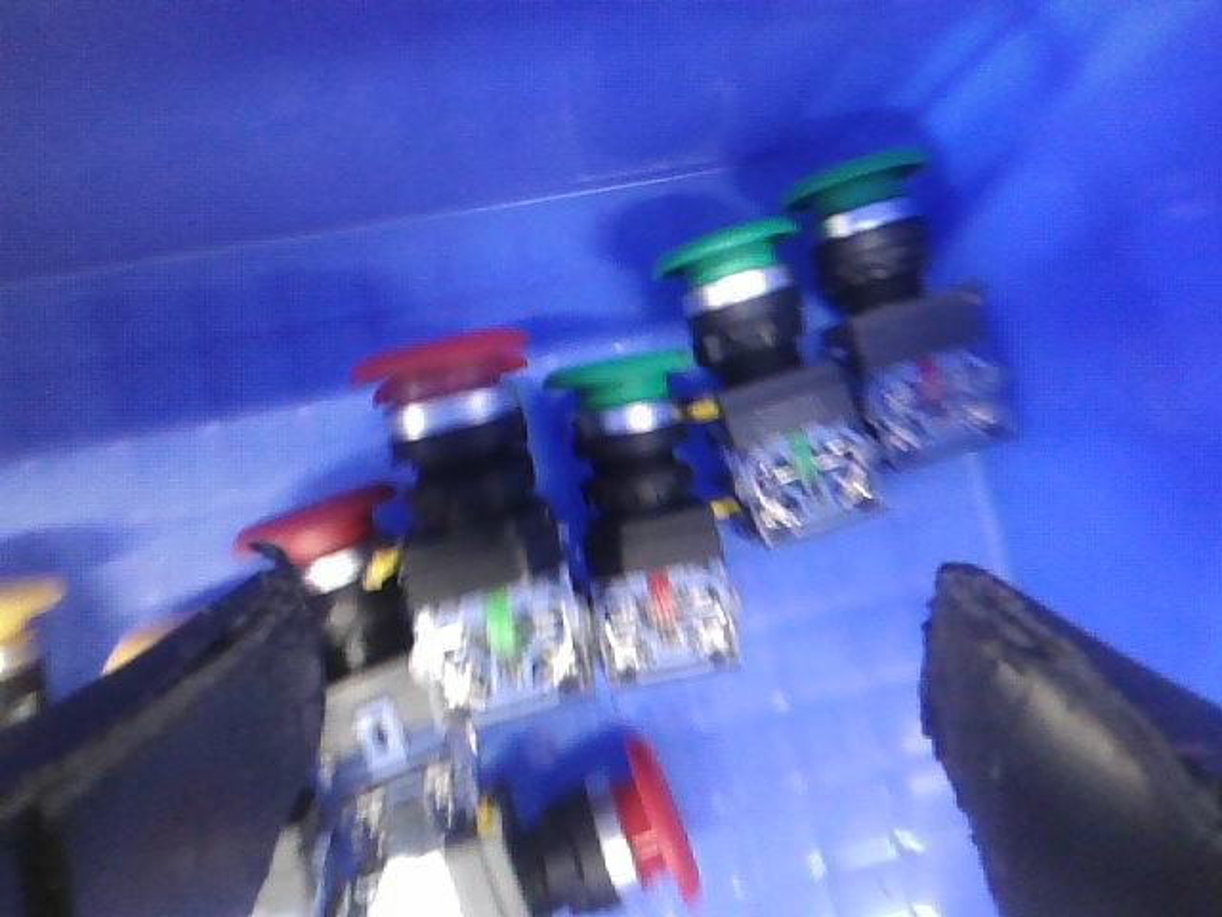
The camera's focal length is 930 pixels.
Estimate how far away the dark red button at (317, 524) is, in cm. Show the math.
Physical size ≈ 1.2 cm
Endpoints: (310, 504), (328, 554)
Apparent size = √((328 − 310)² + (554 − 504)²) = 53 px
Depth = focal length × physical size ÷ apparent size = 930 × 1.2 ÷ 53 = 21.1 cm
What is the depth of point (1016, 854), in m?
0.087
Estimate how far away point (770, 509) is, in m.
0.230
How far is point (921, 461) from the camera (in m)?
0.237
